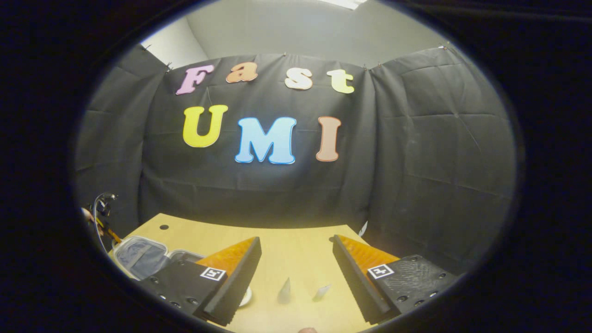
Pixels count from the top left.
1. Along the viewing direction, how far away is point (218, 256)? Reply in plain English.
0.093 m from the camera.
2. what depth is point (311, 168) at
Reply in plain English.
Somewhere near 0.819 m.
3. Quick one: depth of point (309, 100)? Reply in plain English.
About 0.795 m from the camera.
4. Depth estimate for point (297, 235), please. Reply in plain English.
I'd say 0.627 m.
